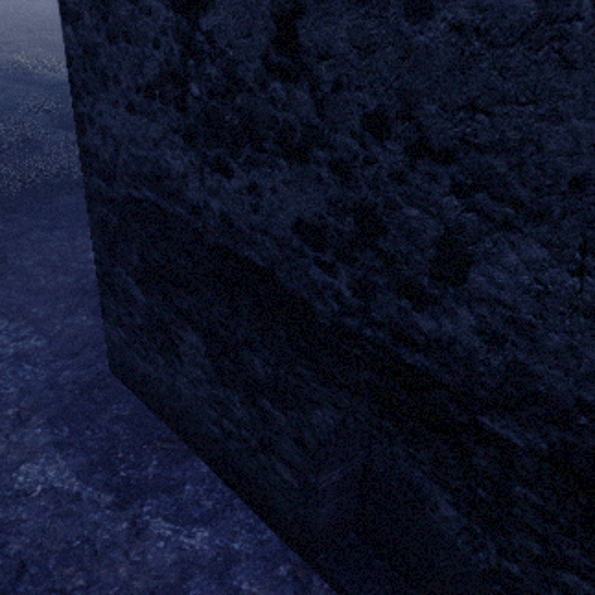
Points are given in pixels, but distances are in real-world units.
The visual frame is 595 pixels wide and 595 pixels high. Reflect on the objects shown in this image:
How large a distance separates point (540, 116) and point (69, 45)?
452 centimetres

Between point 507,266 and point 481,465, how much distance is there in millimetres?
1083

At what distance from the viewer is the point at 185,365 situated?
534cm

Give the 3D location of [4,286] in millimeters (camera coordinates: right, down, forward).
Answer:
(-3842, -138, 8688)

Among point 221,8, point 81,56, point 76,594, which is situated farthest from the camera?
point 81,56

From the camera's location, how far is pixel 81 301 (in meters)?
8.39

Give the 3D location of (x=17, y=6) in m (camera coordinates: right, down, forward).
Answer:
(-19.43, -20.74, 46.21)

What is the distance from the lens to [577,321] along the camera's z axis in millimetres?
2187

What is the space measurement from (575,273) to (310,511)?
2.97 meters

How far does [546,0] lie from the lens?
194 centimetres

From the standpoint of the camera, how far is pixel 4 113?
17410 millimetres

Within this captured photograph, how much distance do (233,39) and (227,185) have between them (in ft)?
2.87

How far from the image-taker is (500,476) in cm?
276

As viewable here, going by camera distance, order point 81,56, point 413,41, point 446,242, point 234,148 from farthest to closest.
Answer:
point 81,56, point 234,148, point 446,242, point 413,41

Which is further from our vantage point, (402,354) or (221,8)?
(221,8)

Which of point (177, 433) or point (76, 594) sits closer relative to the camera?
point (76, 594)

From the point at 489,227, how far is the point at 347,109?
947 mm

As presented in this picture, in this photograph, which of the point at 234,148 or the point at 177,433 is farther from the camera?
the point at 177,433

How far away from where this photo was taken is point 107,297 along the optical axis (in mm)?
6376

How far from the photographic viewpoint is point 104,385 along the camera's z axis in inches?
266

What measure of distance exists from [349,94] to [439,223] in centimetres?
77

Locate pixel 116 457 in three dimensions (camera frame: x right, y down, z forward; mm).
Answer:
(-1616, 1492, 5783)

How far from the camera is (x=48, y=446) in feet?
19.4
